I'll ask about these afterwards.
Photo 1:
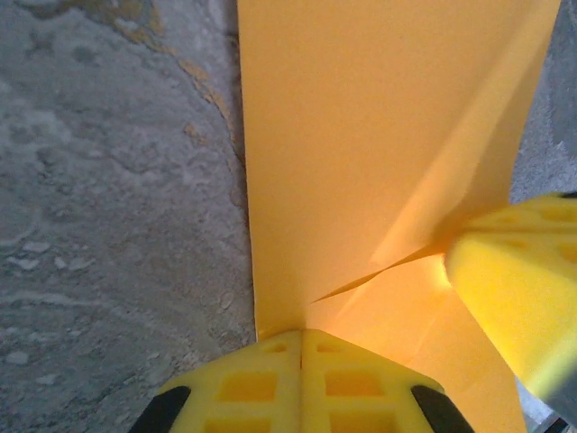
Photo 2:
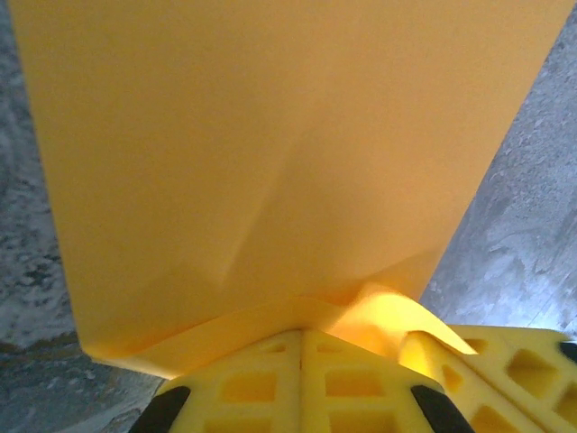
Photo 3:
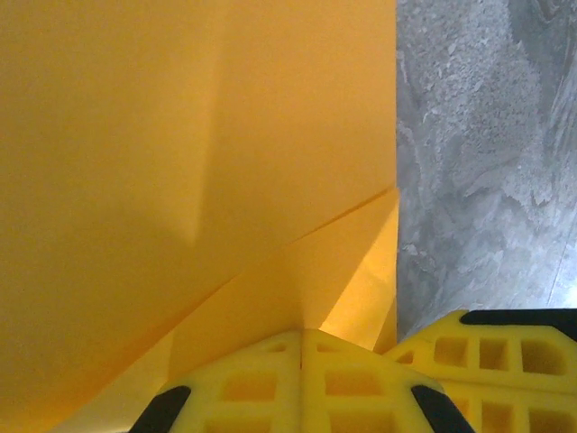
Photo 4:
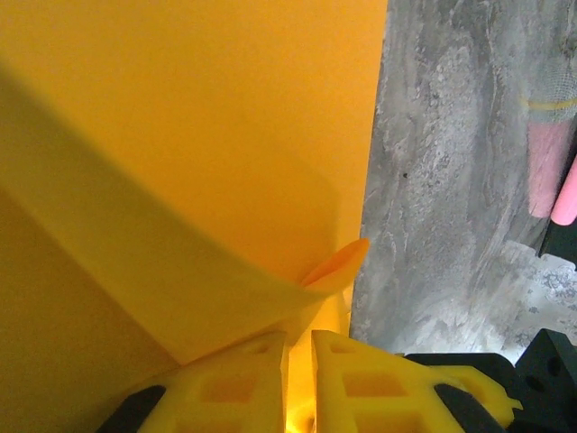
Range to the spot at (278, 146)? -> 0.066 metres
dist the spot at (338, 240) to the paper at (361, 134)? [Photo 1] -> 0.025 metres
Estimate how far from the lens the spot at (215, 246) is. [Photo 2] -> 0.061 metres
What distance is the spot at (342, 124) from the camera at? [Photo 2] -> 0.062 metres
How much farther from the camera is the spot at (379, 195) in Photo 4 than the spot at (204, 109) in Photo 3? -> 0.045 metres
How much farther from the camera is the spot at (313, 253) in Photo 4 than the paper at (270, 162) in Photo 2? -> 0.027 metres
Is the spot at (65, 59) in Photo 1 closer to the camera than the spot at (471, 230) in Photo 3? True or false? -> true
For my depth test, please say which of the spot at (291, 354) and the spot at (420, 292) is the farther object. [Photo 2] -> the spot at (420, 292)
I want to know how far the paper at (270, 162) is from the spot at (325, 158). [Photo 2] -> 0.012 metres
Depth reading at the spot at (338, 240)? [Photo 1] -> 0.084 metres
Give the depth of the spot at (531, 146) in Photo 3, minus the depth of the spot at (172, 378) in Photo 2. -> 0.095 metres
